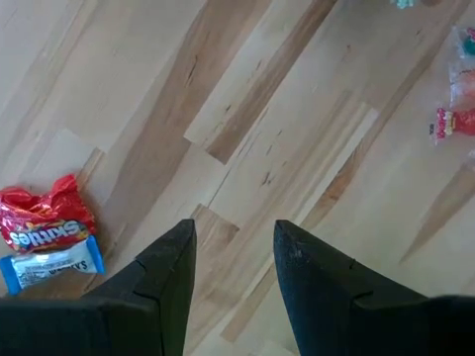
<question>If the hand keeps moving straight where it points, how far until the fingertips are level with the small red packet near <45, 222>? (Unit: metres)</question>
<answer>0.13 m</answer>
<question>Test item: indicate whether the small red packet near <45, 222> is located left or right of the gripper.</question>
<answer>left</answer>
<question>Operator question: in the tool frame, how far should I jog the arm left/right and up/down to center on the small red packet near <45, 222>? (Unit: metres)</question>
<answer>0.14 m left, then 0.06 m down</answer>
